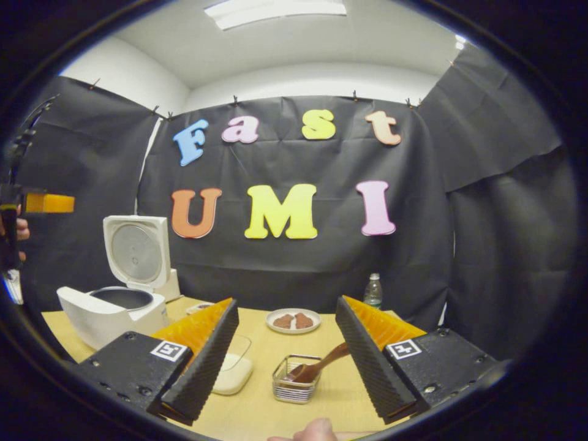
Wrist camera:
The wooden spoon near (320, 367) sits 10 in from the camera.
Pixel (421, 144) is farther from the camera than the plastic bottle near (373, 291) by 14 in.
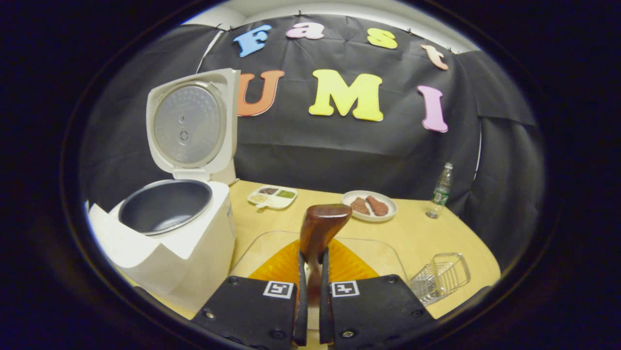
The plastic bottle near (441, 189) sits 16 in from the camera.
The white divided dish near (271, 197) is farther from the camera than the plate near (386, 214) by 3 in.
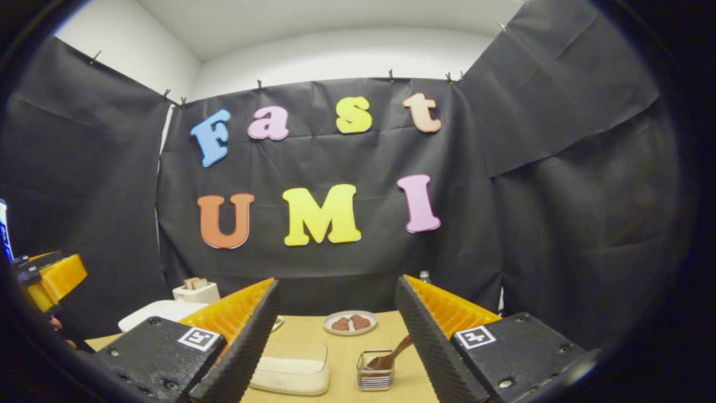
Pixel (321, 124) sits 44 in from the camera.
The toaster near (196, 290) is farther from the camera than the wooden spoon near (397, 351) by 11 in.
